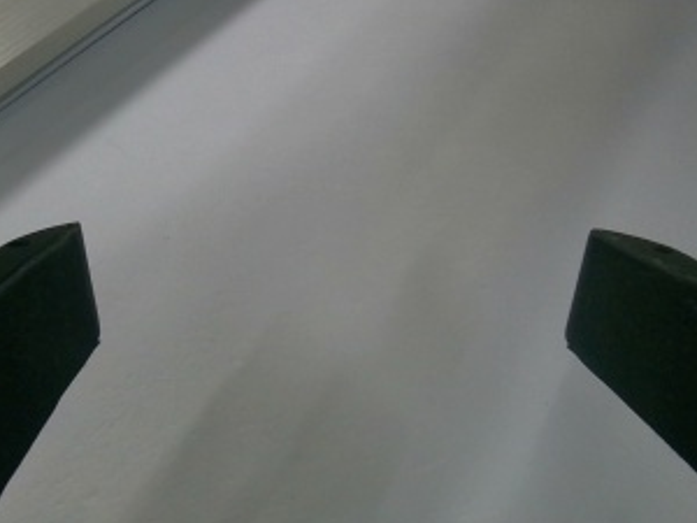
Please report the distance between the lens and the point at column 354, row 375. 13.9 cm
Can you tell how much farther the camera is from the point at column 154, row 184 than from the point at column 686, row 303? 9.8 cm
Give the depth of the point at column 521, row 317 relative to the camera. 15.0 cm
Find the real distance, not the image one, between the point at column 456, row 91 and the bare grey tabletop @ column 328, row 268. 9.2 cm
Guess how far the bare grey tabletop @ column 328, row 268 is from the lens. 15.6 cm
